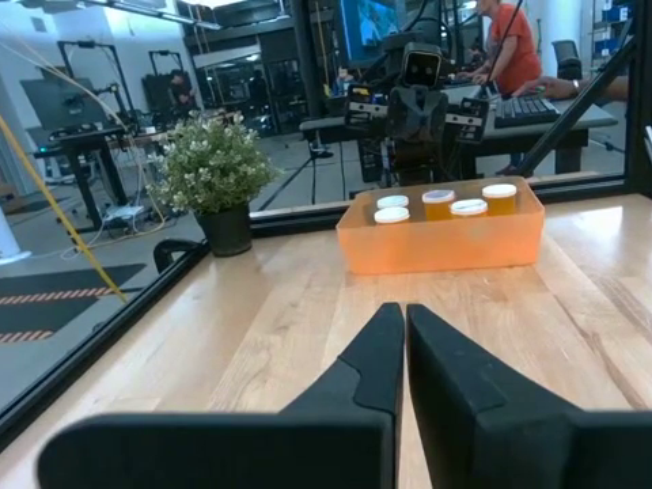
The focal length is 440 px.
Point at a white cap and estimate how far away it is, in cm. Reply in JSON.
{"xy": [393, 215], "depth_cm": 56.8}
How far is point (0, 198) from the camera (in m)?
5.112
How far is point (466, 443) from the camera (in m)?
0.063
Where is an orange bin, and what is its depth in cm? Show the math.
Position in the image: (417, 245)
Endpoints: (339, 235), (542, 218)
Size in the image = √((542 − 339)² + (235 − 218)²) = 204 px
Actual size ≈ 23.9 cm
Distance from the camera = focal length × actual size ÷ size in the image = 440 × 23.9 ÷ 204 = 51.5 cm
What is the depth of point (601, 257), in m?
0.520
